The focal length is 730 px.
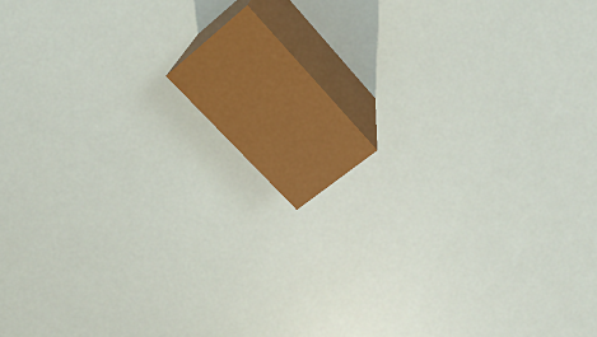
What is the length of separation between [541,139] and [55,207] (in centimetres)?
15.2

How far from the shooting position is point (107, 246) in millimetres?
241

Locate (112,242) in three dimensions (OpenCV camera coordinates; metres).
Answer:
(-0.060, 0.024, 0.240)

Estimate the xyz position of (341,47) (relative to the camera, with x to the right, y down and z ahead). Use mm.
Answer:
(12, -34, 205)

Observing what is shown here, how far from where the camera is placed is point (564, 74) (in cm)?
20.3

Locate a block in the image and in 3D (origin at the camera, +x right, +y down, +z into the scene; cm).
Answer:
(279, 93), at (-0.4, -1.8, 17.4)

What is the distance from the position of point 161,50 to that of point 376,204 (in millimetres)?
79

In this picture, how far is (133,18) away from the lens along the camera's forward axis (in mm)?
206

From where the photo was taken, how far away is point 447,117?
0.694ft

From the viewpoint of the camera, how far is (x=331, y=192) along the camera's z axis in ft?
0.740

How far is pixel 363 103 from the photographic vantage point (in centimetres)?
19.5

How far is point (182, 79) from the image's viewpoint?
174mm

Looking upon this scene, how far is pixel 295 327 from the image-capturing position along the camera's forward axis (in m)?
0.250
